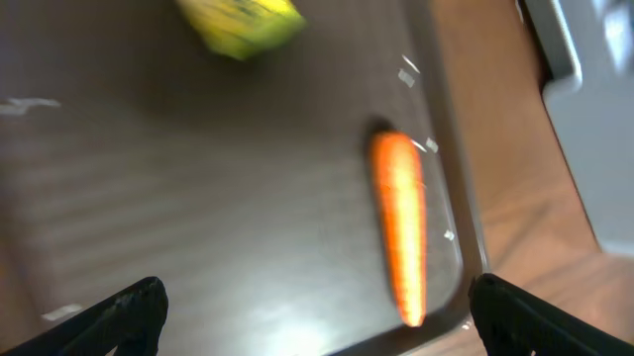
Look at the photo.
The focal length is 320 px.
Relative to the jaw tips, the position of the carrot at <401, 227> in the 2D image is higher.
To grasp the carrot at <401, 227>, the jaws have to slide right.
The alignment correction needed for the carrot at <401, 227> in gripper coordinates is 0.056 m right and 0.054 m down.
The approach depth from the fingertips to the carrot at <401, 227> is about 0.111 m.
